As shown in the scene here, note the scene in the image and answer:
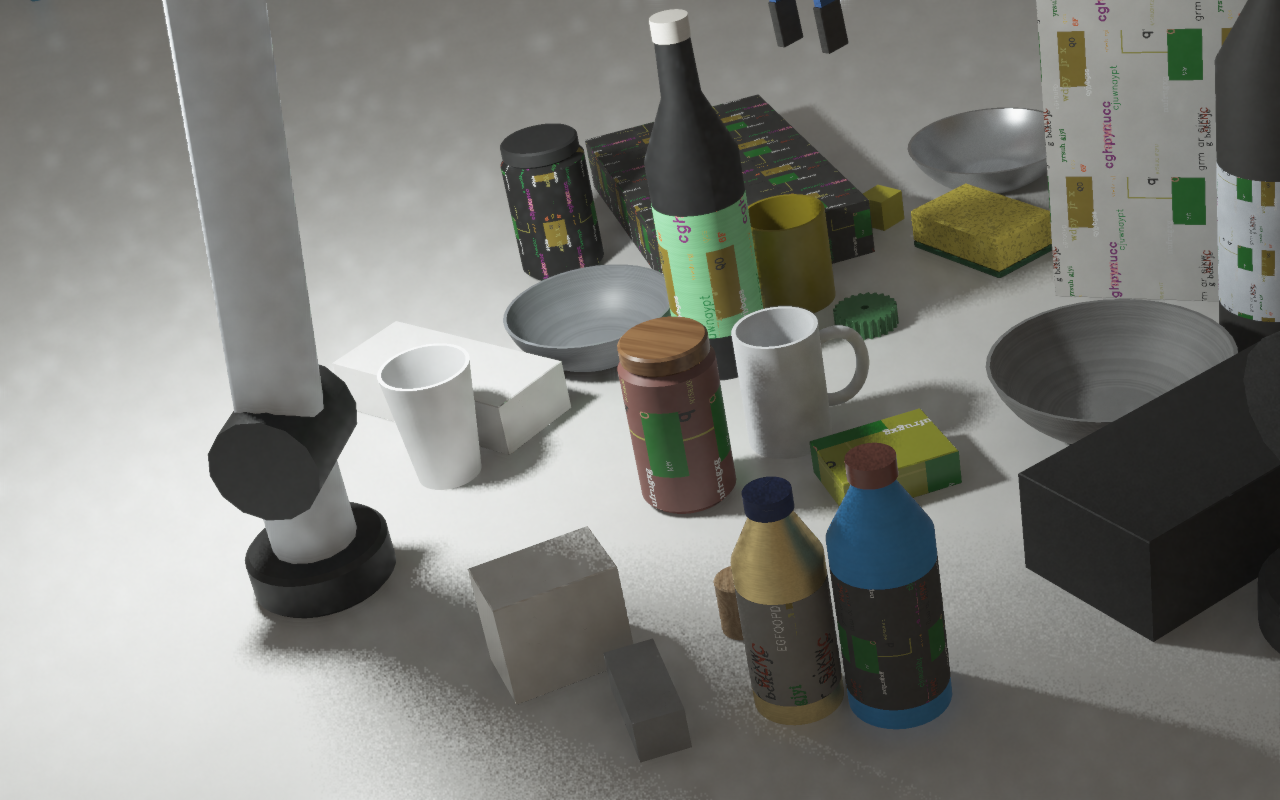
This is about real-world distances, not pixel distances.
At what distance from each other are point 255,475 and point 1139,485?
593 millimetres

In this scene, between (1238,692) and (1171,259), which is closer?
(1238,692)

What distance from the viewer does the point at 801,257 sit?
1.614m

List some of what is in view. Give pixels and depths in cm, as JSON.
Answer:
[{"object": "sponge", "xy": [982, 230], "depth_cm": 164.4}, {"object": "block", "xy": [647, 700], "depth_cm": 117.7}]

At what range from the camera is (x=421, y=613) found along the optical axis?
135.3 cm

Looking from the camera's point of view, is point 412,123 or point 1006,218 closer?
point 1006,218

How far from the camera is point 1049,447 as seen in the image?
140.2cm

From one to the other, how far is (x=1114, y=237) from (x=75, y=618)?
0.869 m

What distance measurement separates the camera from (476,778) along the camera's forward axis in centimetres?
118.8

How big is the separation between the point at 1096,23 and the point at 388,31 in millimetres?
1276

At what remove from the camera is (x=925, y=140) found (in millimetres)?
1843

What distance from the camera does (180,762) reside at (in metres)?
1.252

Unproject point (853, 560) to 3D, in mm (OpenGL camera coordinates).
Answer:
(124, -93, -1107)

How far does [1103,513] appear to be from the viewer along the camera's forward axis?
118.8 centimetres

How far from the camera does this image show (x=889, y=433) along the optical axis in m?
1.401

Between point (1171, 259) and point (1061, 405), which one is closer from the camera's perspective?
point (1061, 405)

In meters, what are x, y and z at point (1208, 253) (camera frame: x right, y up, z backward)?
(0.455, 0.117, -1.526)

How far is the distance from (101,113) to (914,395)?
1344 millimetres
